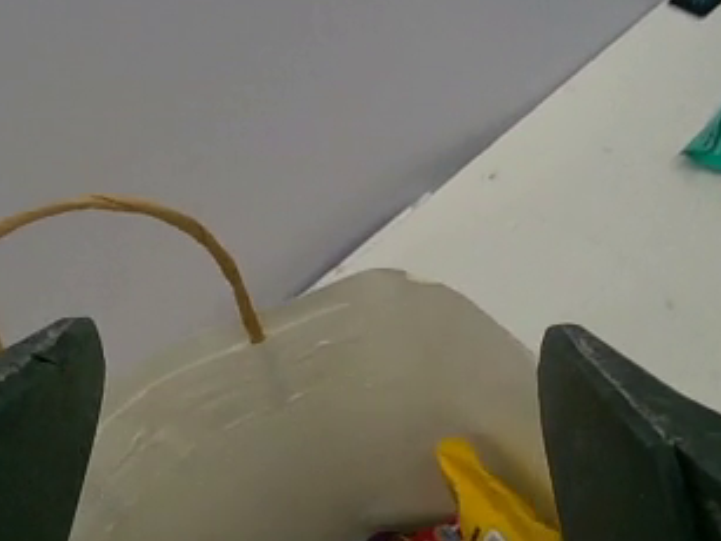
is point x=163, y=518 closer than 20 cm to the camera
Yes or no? no
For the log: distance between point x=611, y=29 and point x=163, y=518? ~52 cm
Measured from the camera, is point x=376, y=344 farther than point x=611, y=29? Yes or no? no
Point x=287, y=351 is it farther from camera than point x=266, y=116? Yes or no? no
